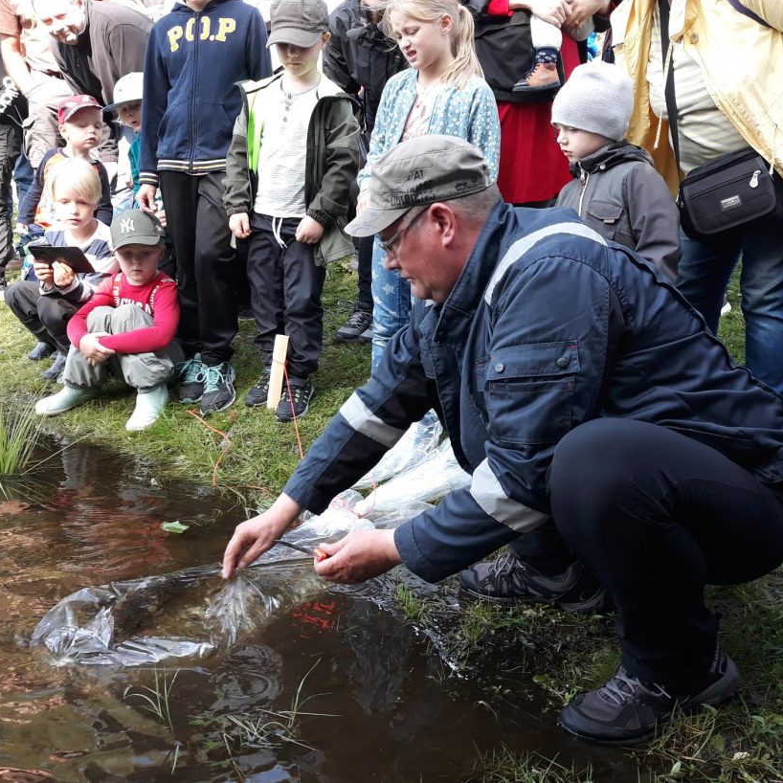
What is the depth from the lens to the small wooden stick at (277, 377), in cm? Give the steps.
Edges: (282, 334), (272, 410)
True span parallel to the image plane ≈ 37.0 cm
Span in the image = √((282 − 272)² + (410 − 334)²) = 77 px
Focal length ≈ 980 px
Depth = focal length × true span ÷ span in the image = 980 × 37.0 ÷ 77 = 470.9 cm
